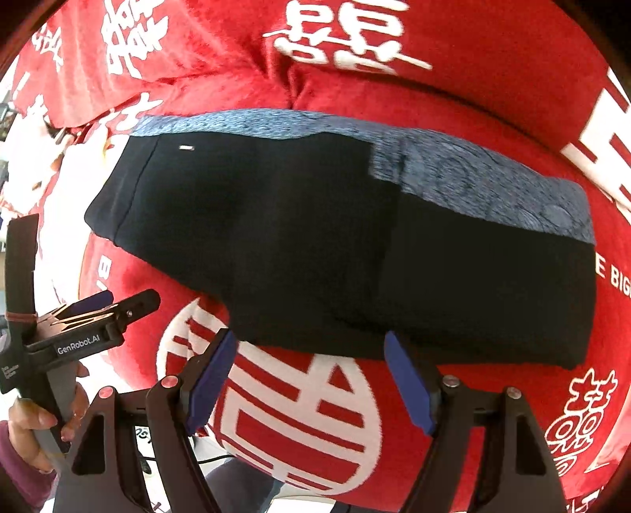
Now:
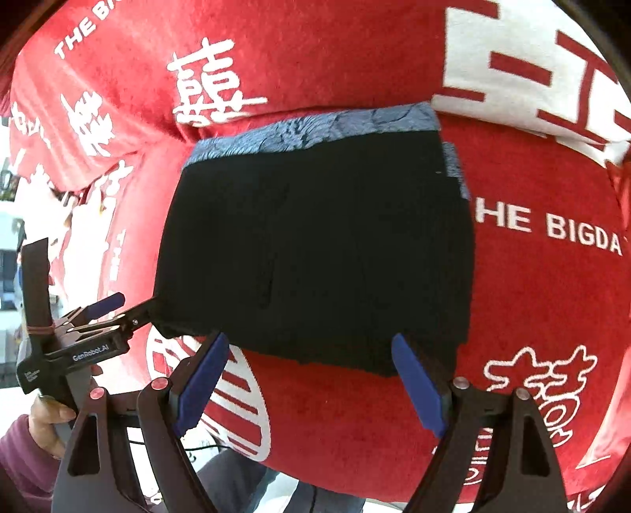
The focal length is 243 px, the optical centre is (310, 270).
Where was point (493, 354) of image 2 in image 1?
[576, 374]
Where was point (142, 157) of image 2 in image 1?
[181, 90]
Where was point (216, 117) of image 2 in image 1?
[341, 58]
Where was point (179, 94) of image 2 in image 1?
[286, 17]
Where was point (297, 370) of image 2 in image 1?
hidden
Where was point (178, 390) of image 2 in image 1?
on the gripper
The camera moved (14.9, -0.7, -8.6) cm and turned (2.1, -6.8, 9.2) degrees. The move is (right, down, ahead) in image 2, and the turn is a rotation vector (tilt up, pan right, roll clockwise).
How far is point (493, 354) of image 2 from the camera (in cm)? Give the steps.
Match in image 1: (576, 374)
Lens distortion: too large to triangulate
Estimated depth ≈ 15.9 cm
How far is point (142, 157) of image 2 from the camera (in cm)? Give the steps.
Match in image 1: (181, 90)
Lens distortion: too large to triangulate
Estimated depth ≈ 41.6 cm
